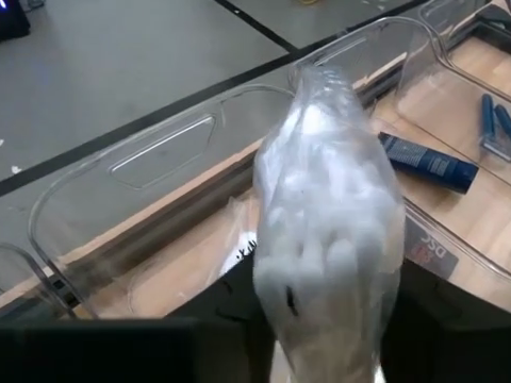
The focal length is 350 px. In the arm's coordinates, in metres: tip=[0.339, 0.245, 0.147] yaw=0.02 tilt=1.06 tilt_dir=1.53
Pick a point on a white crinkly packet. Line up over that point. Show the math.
White crinkly packet: at (326, 213)
Going straight down, the gripper lands at: (320, 254)
Gap right in the picture ≈ -0.007 m
Gap up in the picture ≈ -0.016 m (measured parallel to the ground, though from here the point appears above the landing spot)
Picture right, in the arm's axes = (cos(yaw), sin(yaw)) = (cos(0.02), sin(0.02)) = (1.000, 0.020)
Picture up, in the arm's axes = (-sin(yaw), cos(yaw)) = (-0.020, 1.000)
Move = gap right · picture right + gap up · picture up = -0.007 · (1.000, 0.020) + (-0.016) · (-0.020, 1.000) = (-0.007, -0.016) m
Target = tip + move = (0.339, 0.245) + (-0.007, -0.016) = (0.332, 0.229) m
Length of the move = √((-0.007)² + (-0.016)²) = 0.017 m
Lined up to begin with (within 0.02 m)? 0.017 < 0.02, so yes
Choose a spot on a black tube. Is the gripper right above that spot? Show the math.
Black tube: at (427, 161)
Going straight down, the gripper lands at: (320, 254)
Gap right in the picture ≈ 0.134 m
Gap up in the picture ≈ 0.177 m
Picture right, in the arm's axes = (cos(yaw), sin(yaw)) = (cos(0.02), sin(0.02)) = (1.000, 0.020)
Picture up, in the arm's axes = (-sin(yaw), cos(yaw)) = (-0.020, 1.000)
Move = gap right · picture right + gap up · picture up = 0.134 · (1.000, 0.020) + 0.177 · (-0.020, 1.000) = (0.130, 0.180) m
Target = tip + move = (0.339, 0.245) + (0.130, 0.180) = (0.469, 0.425) m
Length of the move = √(0.130² + 0.180²) = 0.222 m
Lined up (within 0.02 m)? 0.222 ≥ 0.02, so no
